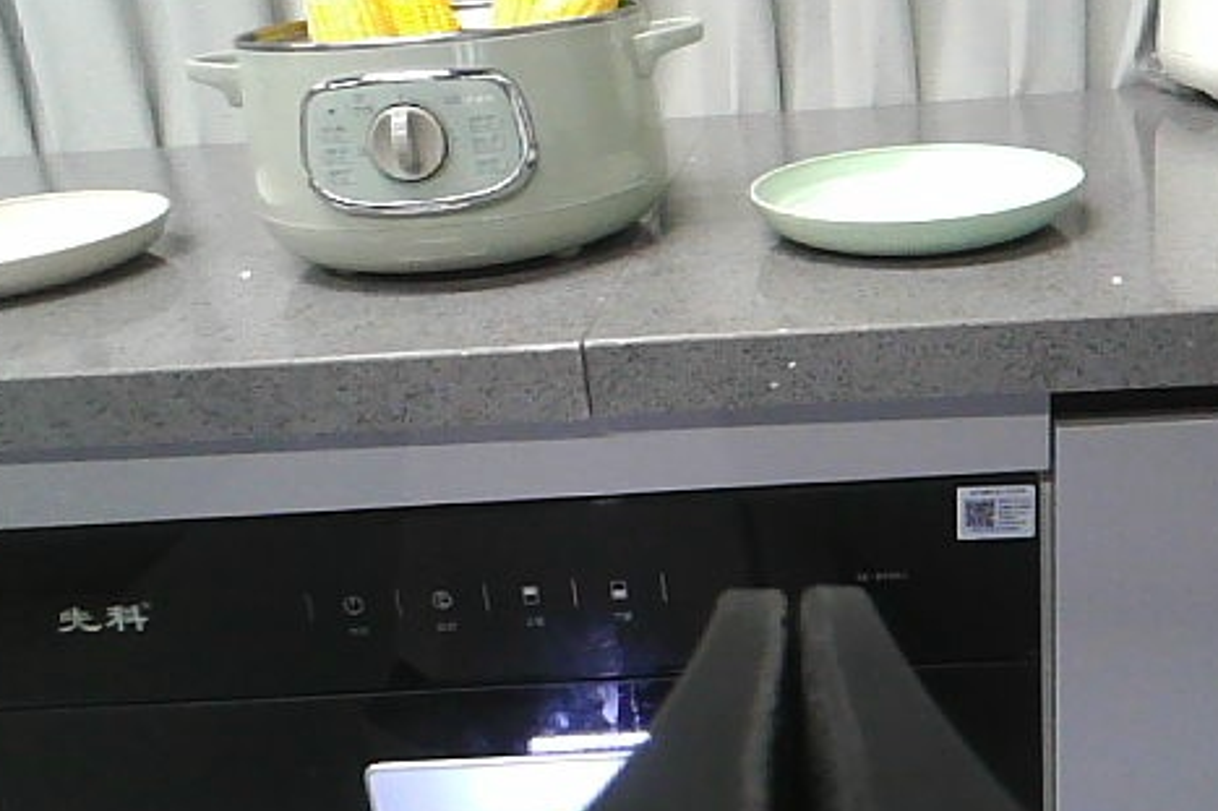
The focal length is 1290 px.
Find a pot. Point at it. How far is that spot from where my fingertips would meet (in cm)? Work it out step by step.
Where the fingertips would meet: at (795, 686), depth ≈ 12.0 cm
Pot: at (478, 147), depth ≈ 68.1 cm
Forward = object depth − fingertip depth = 68.1 − 12.0 = 56.1 cm
Right of the fingertips ≈ -16.6 cm
Down from the fingertips ≈ -14.4 cm
Straight-line distance = √(forward² + right² + down²) = √(56.1² + (-16.6)² + (-14.4)²) = 60.3 cm
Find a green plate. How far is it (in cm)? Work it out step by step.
Position in the image: (903, 199)
Opposite edges: (752, 199), (1070, 199)
Size in pixels = 1070 − 752 = 318 px
Real size ≈ 18.8 cm
Depth = focal length × real size / size in pixels = 1290 × 18.8 / 318 = 76.3 cm
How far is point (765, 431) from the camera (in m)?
0.642
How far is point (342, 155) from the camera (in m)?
0.681
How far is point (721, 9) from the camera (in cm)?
119.1
